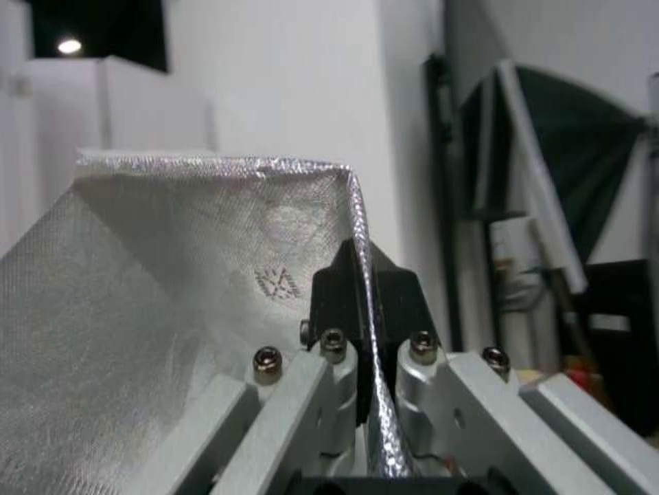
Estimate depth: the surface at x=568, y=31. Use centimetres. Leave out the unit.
223.1
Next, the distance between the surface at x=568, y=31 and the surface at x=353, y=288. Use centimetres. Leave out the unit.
286.6
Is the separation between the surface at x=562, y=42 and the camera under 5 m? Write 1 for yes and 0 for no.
1
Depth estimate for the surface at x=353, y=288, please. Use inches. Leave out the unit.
4.5
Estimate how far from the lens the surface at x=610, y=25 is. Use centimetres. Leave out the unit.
210.1
